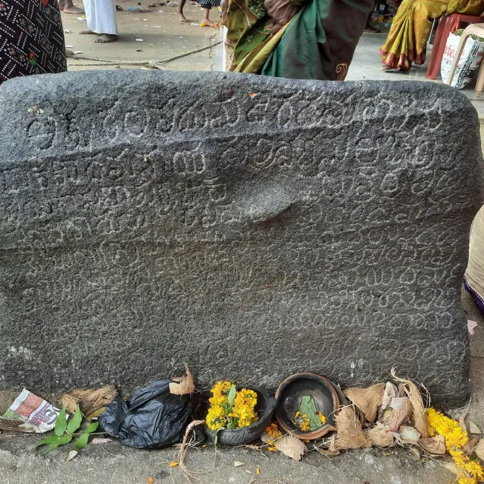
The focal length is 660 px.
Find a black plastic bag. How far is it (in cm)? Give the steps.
Position in the image: (149, 417)
Opposite edges: (99, 425), (191, 409)
Span in pixels = sqrt((191 - 99)**2 + (425 - 409)**2) = 93 px
True span ~ 22.1 cm
Depth = focal length * true span / span in pixels = 660 * 22.1 / 93 = 156.8 cm
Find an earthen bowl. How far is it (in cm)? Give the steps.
Position in the image: (293, 402)
Opposite edges: (276, 396), (337, 409)
Span in pixels = sqrt((337 - 276)**2 + (409 - 396)**2) = 62 px
True span ~ 15.7 cm
Depth = focal length * true span / span in pixels = 660 * 15.7 / 62 = 167.1 cm
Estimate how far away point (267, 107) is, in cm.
137.6
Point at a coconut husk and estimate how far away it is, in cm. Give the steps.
Position in the image: (415, 405)
Opposite edges: (393, 368), (428, 436)
Span in pixels = sqrt((428 - 393)**2 + (436 - 368)**2) = 76 px
True span ~ 18.3 cm
Depth = focal length * true span / span in pixels = 660 * 18.3 / 76 = 158.9 cm
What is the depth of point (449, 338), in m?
1.620
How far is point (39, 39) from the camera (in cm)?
158.8
